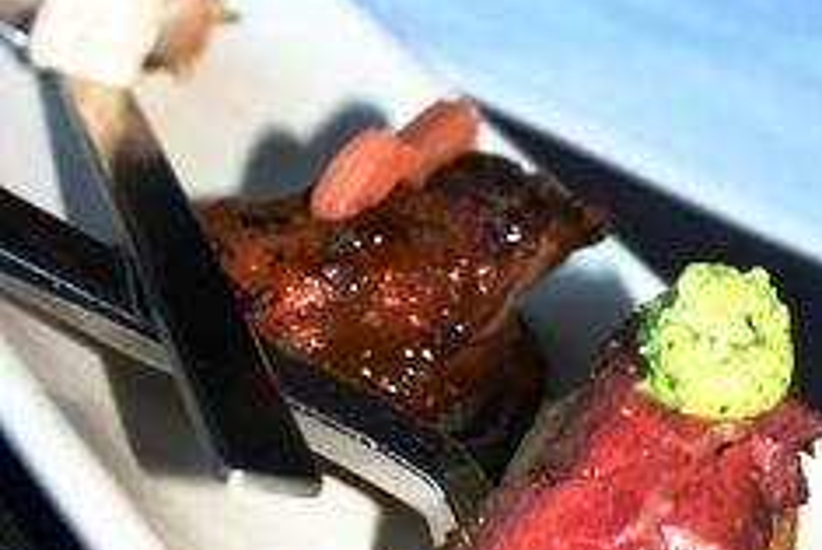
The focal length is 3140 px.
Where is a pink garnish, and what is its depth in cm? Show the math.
Location: (393, 159)
Edge pixels: (313, 204), (477, 110)
Span in the image = √((477 - 313)² + (204 - 110)²) = 189 px
Actual span ≈ 2.5 cm
Depth = focal length · actual span / span in the image = 3140 · 2.5 / 189 = 41.5 cm
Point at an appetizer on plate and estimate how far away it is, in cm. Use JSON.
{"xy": [655, 499], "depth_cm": 35.3}
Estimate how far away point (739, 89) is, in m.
0.522
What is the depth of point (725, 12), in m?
0.553
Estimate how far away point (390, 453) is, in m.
0.365
